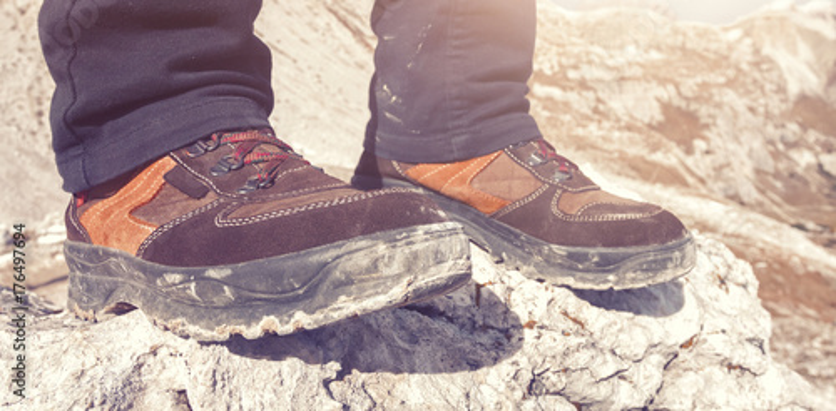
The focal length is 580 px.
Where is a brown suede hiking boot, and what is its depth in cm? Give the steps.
Location: (253, 244)
Endpoints: (69, 241), (467, 248)
Span in pixels = sqrt((467 - 69)**2 + (248 - 241)**2) = 398 px
Real span ~ 26.9 cm
Depth = focal length * real span / span in pixels = 580 * 26.9 / 398 = 39.2 cm
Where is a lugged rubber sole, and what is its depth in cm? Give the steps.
Location: (271, 283)
Endpoints: (71, 299), (468, 269)
Span in pixels = sqrt((468 - 71)**2 + (299 - 269)**2) = 398 px
Real span ~ 25.9 cm
Depth = focal length * real span / span in pixels = 580 * 25.9 / 398 = 37.7 cm
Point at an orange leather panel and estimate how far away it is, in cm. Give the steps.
Location: (121, 206)
Endpoints: (97, 244), (169, 159)
Span in pixels = sqrt((169 - 97)**2 + (244 - 159)**2) = 111 px
Real span ~ 8.2 cm
Depth = focal length * real span / span in pixels = 580 * 8.2 / 111 = 42.8 cm
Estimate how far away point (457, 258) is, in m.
0.372
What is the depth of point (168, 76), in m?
0.420
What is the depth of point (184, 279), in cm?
38.8
